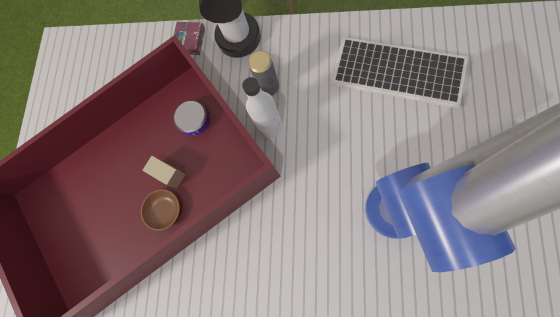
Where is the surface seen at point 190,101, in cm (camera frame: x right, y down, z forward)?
(-22.3, -14.2, 83.2)

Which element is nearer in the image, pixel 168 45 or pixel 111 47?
pixel 168 45

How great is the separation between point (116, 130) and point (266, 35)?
47.0 centimetres

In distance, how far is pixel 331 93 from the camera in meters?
0.829

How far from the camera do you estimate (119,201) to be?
32.76 inches

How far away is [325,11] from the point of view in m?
1.819

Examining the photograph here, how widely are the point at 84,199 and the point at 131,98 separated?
11.15 inches

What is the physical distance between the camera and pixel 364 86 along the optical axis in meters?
0.807

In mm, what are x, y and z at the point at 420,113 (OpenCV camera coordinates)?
(332, -106, 787)

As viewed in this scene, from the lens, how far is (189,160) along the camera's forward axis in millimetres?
833

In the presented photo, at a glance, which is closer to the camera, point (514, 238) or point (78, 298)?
point (514, 238)

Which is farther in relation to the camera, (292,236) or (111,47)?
(111,47)

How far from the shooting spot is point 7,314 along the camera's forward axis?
2.641 feet

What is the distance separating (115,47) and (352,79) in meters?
0.666

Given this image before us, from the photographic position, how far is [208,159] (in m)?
0.827

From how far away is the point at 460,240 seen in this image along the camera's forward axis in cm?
36.4

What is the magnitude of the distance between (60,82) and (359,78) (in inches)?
32.45
